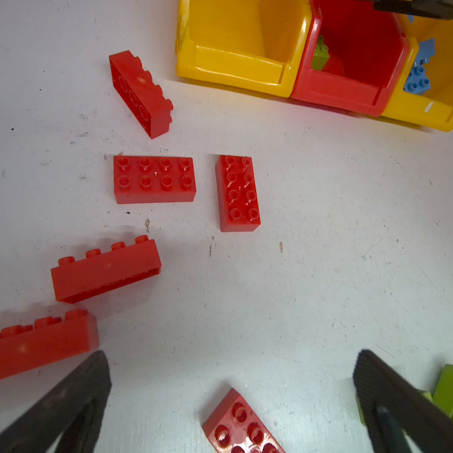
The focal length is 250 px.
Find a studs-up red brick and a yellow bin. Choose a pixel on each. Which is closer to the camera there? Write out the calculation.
Studs-up red brick: pixel (150, 178), depth ≈ 20.0 cm
Yellow bin: pixel (241, 40), depth ≈ 31.0 cm
Compare the depths: 20.0 < 31.0
Closer to the camera: studs-up red brick
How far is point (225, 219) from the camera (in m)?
0.216
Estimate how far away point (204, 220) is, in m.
0.228
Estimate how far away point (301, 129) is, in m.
0.297
